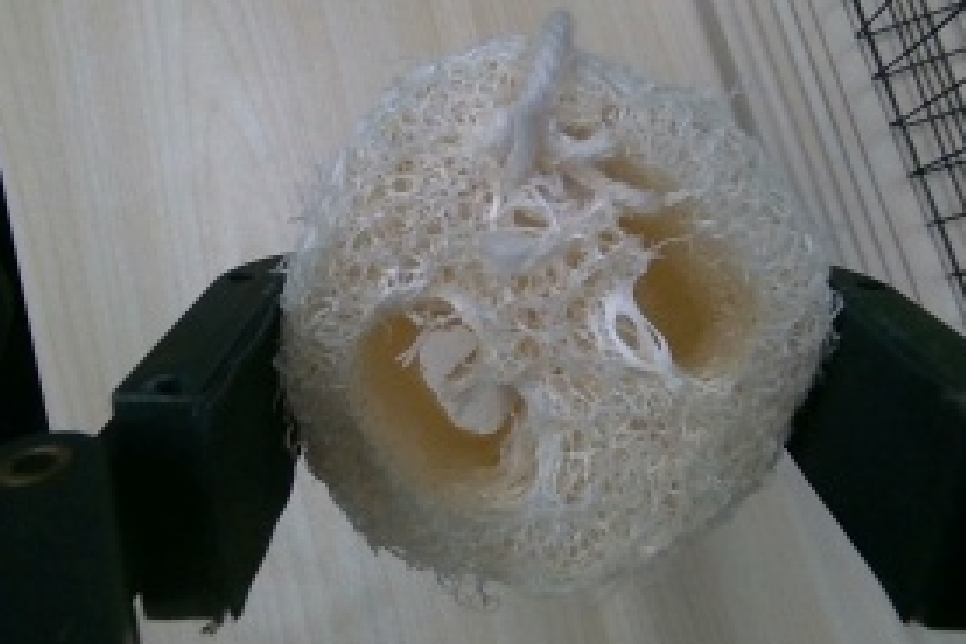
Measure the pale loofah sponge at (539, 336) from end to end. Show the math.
True size ~ 5.2 cm
Edge pixels: (417, 562), (673, 92)
Size in pixels = sqrt((673 - 417)**2 + (562 - 92)**2) = 535 px
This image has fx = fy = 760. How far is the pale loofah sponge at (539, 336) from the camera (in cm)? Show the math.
Depth = focal length * true size / size in pixels = 760 * 5.2 / 535 = 7.4 cm
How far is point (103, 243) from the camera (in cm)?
22.1
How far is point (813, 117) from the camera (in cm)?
20.2
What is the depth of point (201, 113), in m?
0.22
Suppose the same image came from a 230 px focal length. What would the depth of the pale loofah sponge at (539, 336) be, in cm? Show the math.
Depth = focal length * true size / size in pixels = 230 * 5.2 / 535 = 2.2 cm
